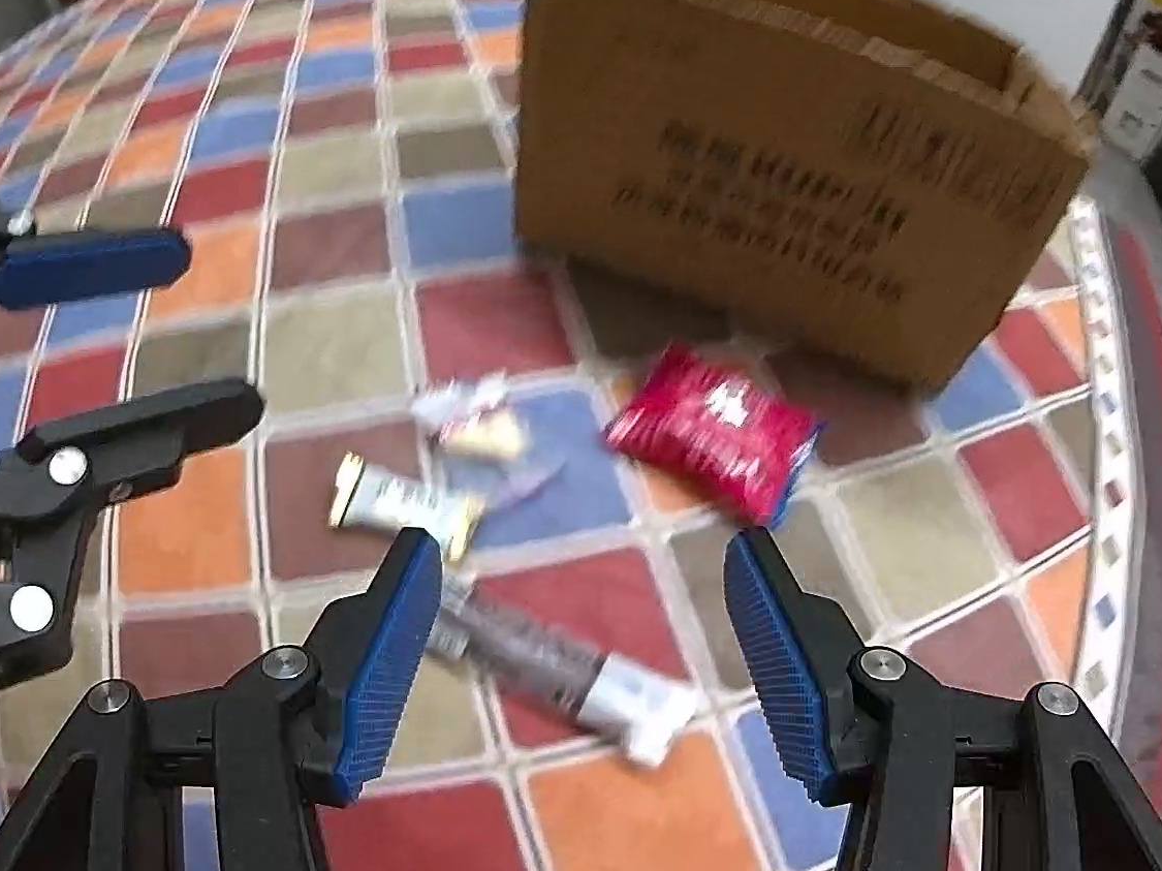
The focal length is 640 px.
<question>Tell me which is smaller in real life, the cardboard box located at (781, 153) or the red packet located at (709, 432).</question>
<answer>The red packet.</answer>
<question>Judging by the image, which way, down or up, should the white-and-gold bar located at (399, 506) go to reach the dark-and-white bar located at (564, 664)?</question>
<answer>Down.</answer>
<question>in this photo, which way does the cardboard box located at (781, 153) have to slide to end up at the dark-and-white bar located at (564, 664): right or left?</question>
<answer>Left.</answer>
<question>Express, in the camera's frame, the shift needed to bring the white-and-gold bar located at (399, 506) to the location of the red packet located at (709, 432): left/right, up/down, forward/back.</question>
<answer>Right by 11.6 centimetres, up by 2.7 centimetres and forward by 1.5 centimetres.</answer>
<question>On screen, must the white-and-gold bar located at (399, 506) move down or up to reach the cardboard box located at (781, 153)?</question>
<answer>Up.</answer>
